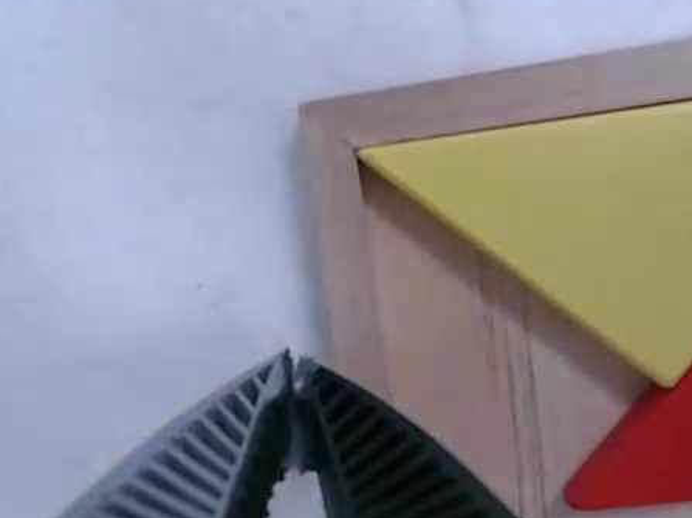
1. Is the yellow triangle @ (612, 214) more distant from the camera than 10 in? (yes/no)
No.
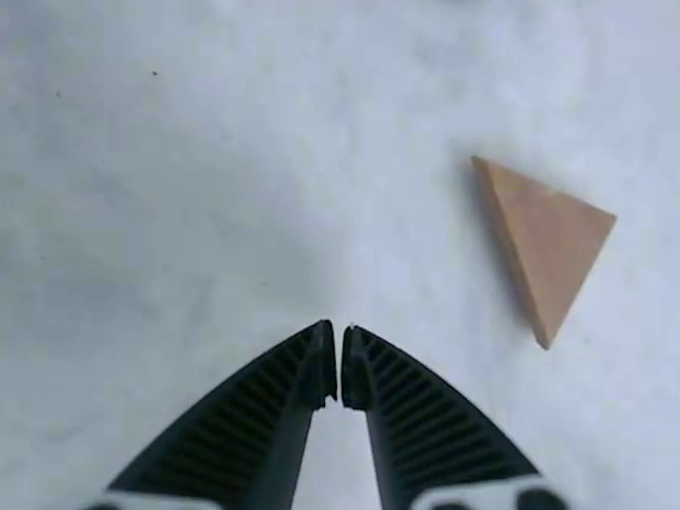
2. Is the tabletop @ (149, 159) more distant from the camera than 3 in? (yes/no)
Yes.
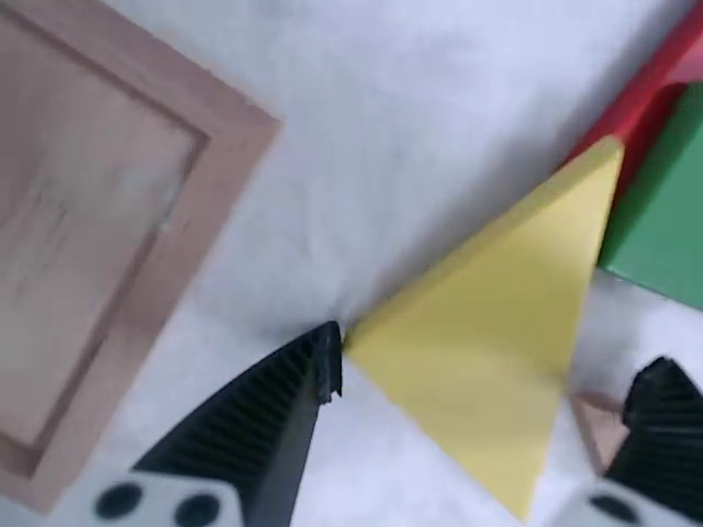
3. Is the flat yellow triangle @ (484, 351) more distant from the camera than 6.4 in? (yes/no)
No.
